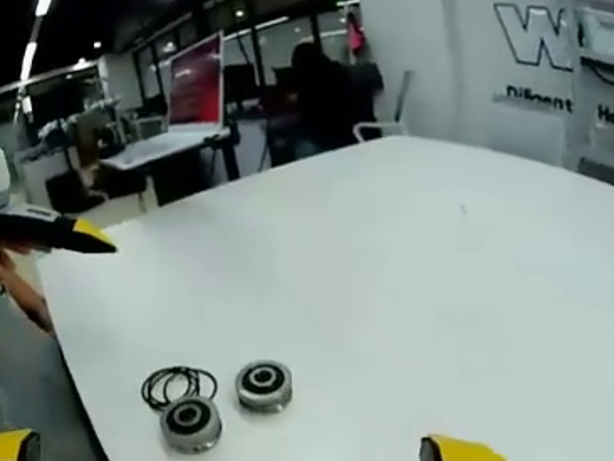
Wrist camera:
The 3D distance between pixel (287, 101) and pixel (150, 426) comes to 219.7 cm.
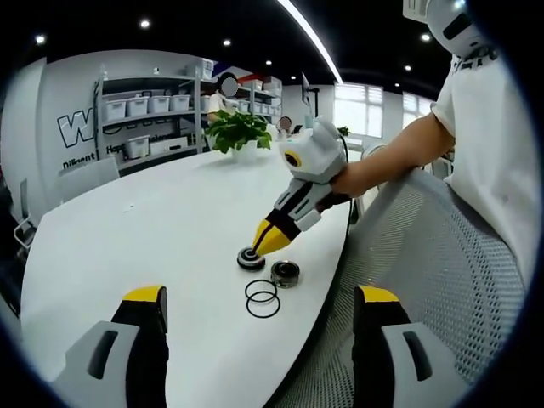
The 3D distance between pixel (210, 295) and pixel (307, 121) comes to 224.4 cm.
